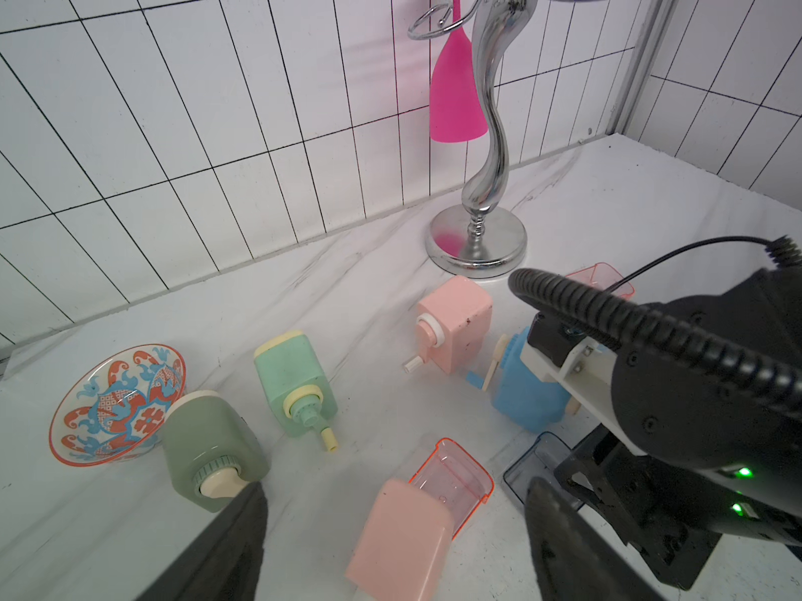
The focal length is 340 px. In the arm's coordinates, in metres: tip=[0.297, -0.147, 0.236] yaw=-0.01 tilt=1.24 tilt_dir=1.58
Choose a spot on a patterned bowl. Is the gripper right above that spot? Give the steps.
Patterned bowl: pixel (109, 416)
Spot straight below the gripper: (398, 577)
Offset right in the image ≈ -0.295 m
Offset up in the image ≈ 0.136 m
Image right, in the arm's axes = (cos(yaw), sin(yaw)) = (cos(-0.01), sin(-0.01)) = (1.000, -0.010)
Image up, in the arm's axes = (-sin(yaw), cos(yaw)) = (0.010, 1.000)
Move = offset right · image right + offset up · image up = -0.295 · (1.000, -0.010) + 0.136 · (0.010, 1.000) = (-0.294, 0.139) m
New position = tip + move = (0.297, -0.147) + (-0.294, 0.139) = (0.003, -0.008) m
Length of the move = √((-0.294)² + 0.139²) = 0.325 m
Lined up (within 0.02 m)? 0.325 ≥ 0.02, so no
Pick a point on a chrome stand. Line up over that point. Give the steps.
Chrome stand: pixel (476, 247)
Spot straight below the gripper: (398, 577)
Offset right in the image ≈ 0.122 m
Offset up in the image ≈ 0.351 m
Image right, in the arm's axes = (cos(yaw), sin(yaw)) = (cos(-0.01), sin(-0.01)) = (1.000, -0.010)
Image up, in the arm's axes = (-sin(yaw), cos(yaw)) = (0.010, 1.000)
Move = offset right · image right + offset up · image up = 0.122 · (1.000, -0.010) + 0.351 · (0.010, 1.000) = (0.126, 0.350) m
New position = tip + move = (0.297, -0.147) + (0.126, 0.350) = (0.423, 0.203) m
Length of the move = √(0.126² + 0.350²) = 0.372 m
Already lined up (within 0.02 m)? 0.372 ≥ 0.02, so no
